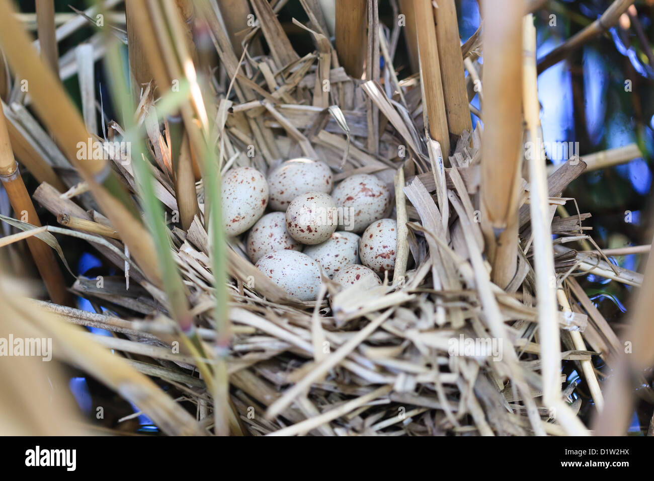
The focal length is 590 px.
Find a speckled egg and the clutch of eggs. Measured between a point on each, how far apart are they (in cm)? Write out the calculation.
Speckled egg: pixel (242, 199), depth ~ 32.9 cm
Clutch of eggs: pixel (311, 225), depth ~ 32.0 cm
Offset across the image ~ 4.1 cm
Depth offset = 32.9 - 32.0 = 0.9 cm
Distance = sqrt(offset across the image**2 + depth offset**2) = sqrt(4.1**2 + 0.9**2) = 4.2 cm
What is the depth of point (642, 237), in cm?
31.2
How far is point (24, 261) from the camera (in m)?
0.302
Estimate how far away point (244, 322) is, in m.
0.239
